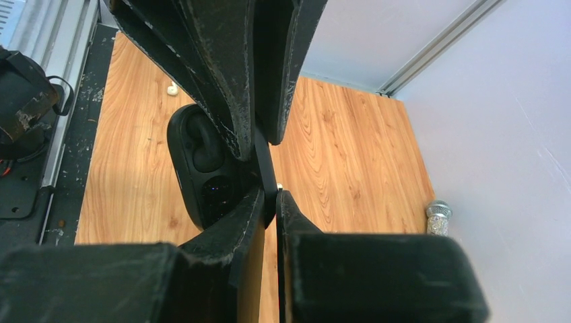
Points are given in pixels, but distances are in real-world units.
Estimate the distance that separates the spot at pixel (100, 159) and the spot at pixel (104, 241). 0.117 m
Estimate the distance that separates the spot at pixel (423, 115) and the spot at pixel (501, 292). 0.421 m
Estimate the distance that separates the spot at pixel (69, 144) and the spot at pixel (424, 195). 0.700 m
Let me know the depth of the spot at pixel (501, 292). 0.546 m
how far away is the spot at pixel (424, 195) from the camera in this shot 0.673 m
